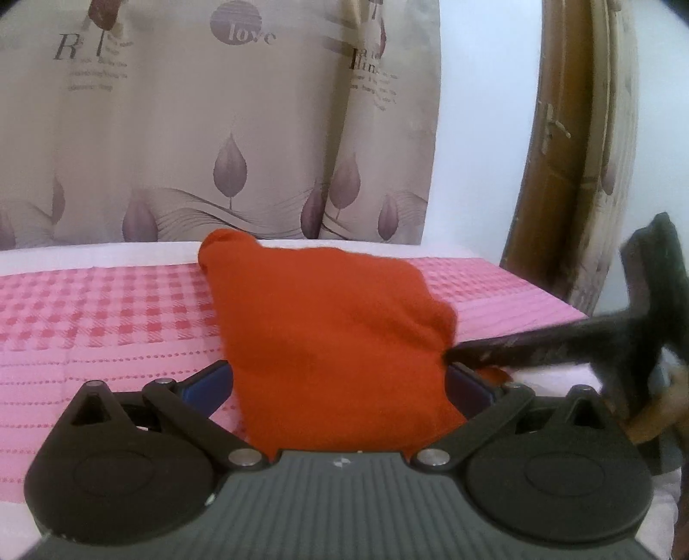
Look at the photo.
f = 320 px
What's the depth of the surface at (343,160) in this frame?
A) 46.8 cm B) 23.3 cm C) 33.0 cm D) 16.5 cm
A) 46.8 cm
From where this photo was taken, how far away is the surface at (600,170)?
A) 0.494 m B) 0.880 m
B) 0.880 m
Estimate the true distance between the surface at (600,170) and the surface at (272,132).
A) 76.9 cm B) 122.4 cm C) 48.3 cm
B) 122.4 cm
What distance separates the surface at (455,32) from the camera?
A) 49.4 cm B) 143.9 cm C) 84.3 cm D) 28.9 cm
A) 49.4 cm
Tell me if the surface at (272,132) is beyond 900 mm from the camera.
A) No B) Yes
A) No
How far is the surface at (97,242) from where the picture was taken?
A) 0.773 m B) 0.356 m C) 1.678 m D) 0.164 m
B) 0.356 m
